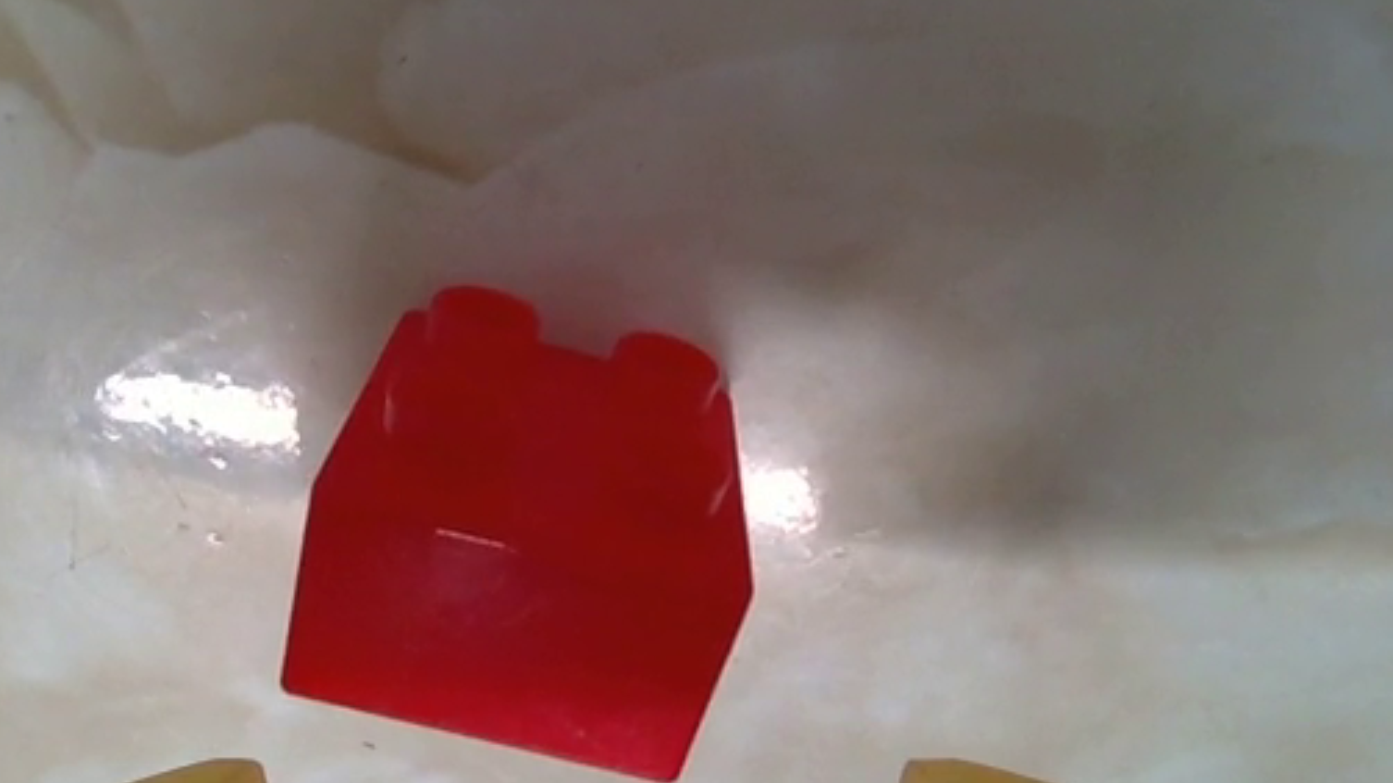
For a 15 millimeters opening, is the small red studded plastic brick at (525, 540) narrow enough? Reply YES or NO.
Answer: NO
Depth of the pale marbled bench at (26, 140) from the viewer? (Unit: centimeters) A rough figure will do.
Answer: 10 centimeters, roughly.
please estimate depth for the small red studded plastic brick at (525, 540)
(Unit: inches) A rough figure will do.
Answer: Approximately 3 inches.
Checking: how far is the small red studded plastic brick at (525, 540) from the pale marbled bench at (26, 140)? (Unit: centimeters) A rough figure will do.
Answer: Around 6 centimeters.
